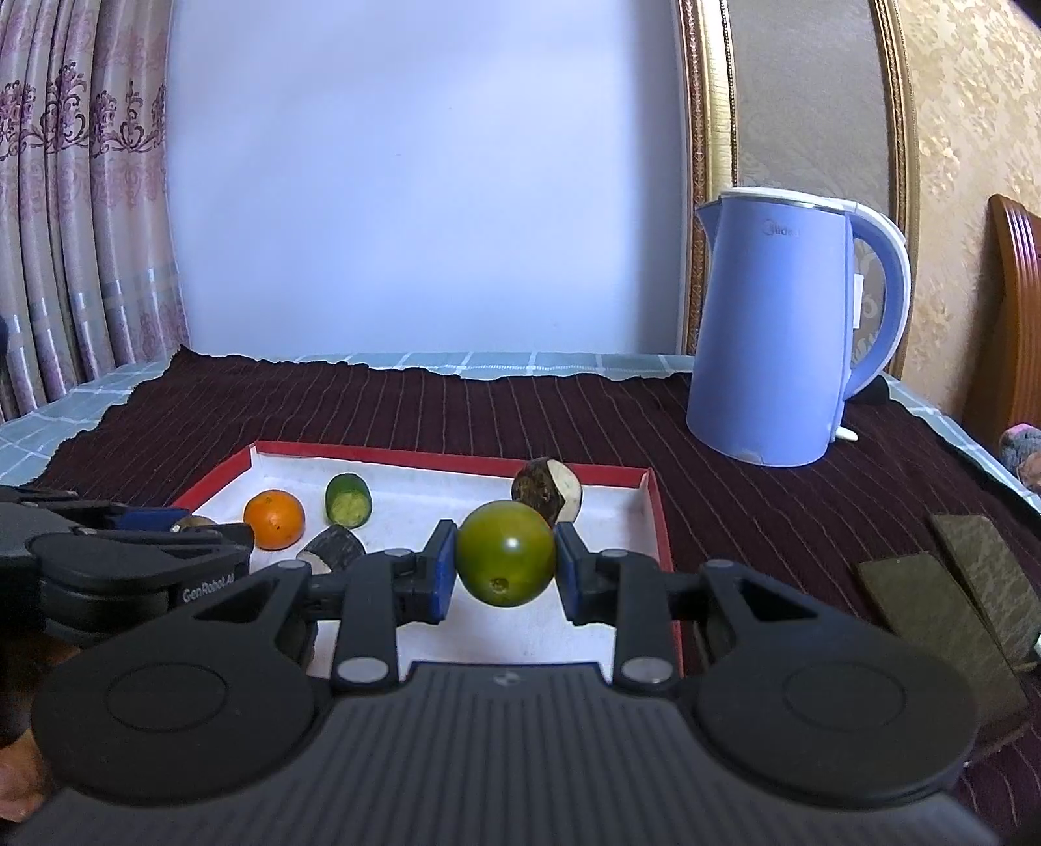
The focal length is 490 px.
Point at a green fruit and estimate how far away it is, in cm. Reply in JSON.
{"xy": [504, 545], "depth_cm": 12.2}
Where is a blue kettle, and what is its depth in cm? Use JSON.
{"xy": [771, 377], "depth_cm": 35.1}
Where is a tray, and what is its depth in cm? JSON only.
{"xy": [417, 489], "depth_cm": 34.2}
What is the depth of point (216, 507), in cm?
31.0
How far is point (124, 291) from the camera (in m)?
0.895
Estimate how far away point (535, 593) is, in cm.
12.4
